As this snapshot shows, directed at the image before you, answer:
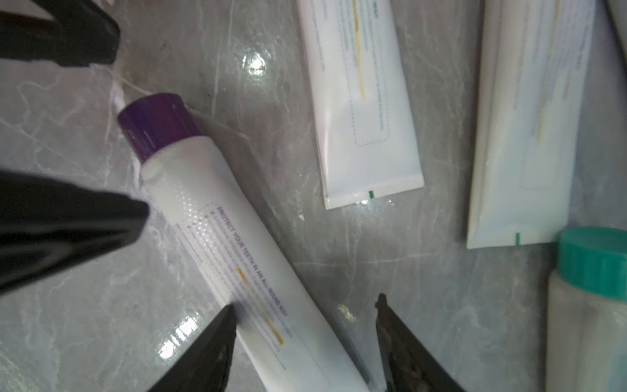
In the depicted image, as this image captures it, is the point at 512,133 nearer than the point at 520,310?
Yes

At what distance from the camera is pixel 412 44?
10.8 cm

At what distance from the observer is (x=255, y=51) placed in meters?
0.11

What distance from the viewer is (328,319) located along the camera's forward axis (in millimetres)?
121

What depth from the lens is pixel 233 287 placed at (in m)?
0.10

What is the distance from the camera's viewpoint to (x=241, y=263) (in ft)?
0.31

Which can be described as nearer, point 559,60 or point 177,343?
point 559,60

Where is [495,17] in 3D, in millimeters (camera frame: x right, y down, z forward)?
(80, -68, 93)

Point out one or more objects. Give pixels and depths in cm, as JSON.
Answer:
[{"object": "purple cap", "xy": [160, 126], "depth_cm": 9.1}]

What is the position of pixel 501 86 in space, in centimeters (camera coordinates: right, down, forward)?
(8.4, -4.2, 9.4)

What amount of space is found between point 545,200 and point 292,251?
0.12 metres

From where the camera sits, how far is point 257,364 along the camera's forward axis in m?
0.10

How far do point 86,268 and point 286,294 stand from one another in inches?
4.47

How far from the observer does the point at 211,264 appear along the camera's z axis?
9.3 cm

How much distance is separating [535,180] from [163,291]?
19.5 cm

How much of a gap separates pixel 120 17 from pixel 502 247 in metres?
0.22

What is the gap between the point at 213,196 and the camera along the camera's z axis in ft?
0.30
